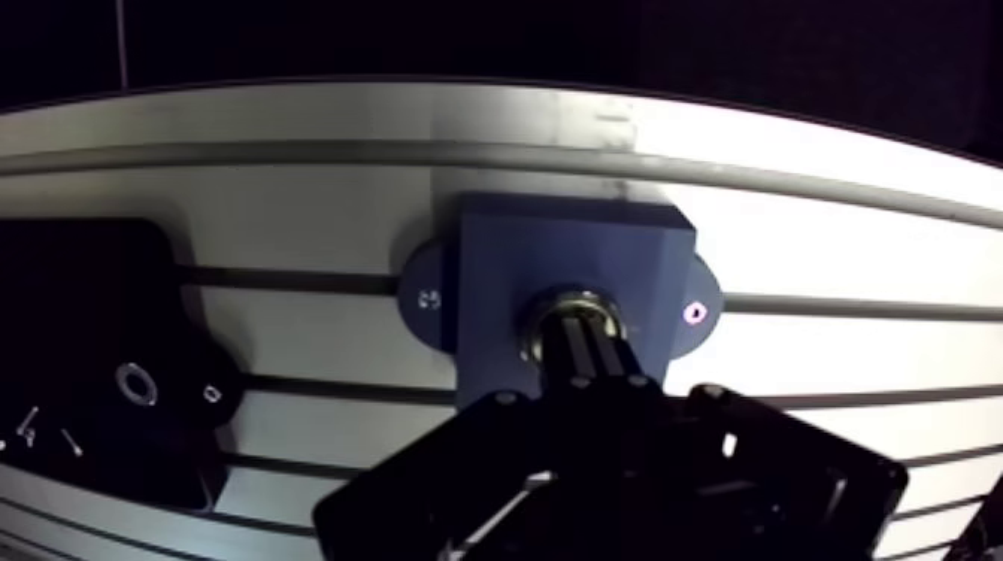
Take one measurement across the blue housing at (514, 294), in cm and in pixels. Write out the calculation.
True size ~ 11.2 cm
Opposite edges: (399, 309), (709, 270)
Size in the image = sqrt((709 - 399)**2 + (309 - 270)**2) = 312 px
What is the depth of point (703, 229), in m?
0.196
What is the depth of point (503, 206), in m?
0.179
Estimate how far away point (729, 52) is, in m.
0.171
